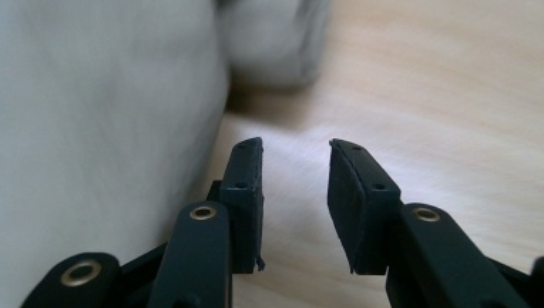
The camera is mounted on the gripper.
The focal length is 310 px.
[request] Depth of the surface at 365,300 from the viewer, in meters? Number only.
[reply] 0.12
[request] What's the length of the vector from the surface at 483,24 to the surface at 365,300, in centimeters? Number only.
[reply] 16
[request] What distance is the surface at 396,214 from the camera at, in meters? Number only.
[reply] 0.07
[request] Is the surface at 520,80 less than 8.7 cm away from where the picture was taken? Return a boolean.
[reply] False
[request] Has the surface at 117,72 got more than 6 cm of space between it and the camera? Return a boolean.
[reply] True
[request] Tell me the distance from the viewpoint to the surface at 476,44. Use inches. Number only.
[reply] 7
